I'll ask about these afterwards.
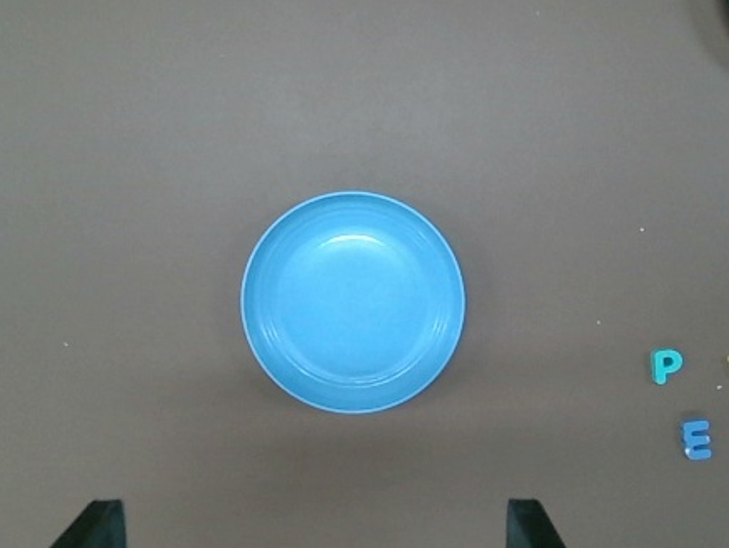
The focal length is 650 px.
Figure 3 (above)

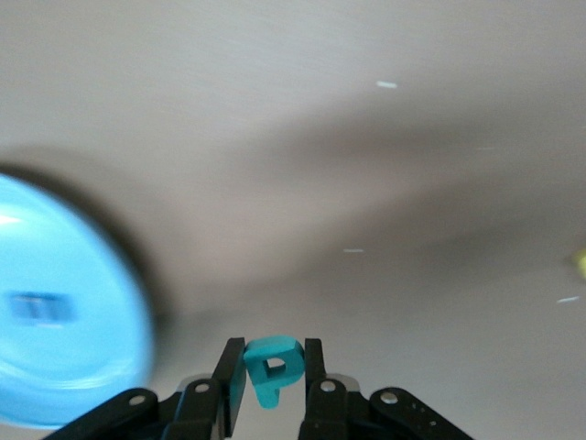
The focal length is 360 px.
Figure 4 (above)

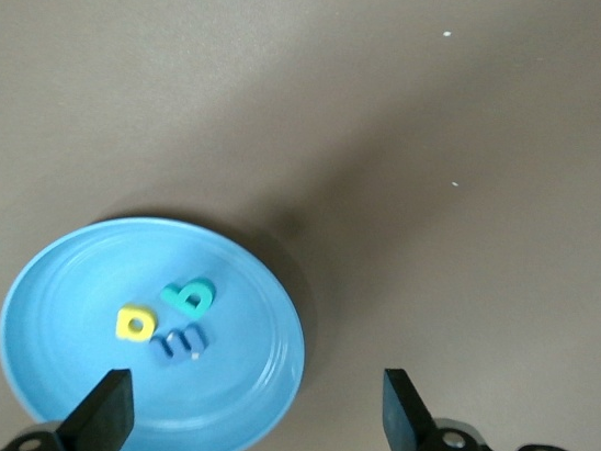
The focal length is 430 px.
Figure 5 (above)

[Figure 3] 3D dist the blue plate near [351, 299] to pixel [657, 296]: 282 millimeters
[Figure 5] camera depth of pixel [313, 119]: 260 millimeters
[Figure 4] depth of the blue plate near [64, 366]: 261 millimeters
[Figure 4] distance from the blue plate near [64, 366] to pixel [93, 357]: 29 millimeters
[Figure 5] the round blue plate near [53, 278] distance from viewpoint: 264 millimeters
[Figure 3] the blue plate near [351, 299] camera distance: 589 millimeters
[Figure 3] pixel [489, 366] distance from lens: 600 millimeters
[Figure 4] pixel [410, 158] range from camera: 188 millimeters
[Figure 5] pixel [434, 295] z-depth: 308 millimeters
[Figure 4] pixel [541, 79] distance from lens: 169 millimeters
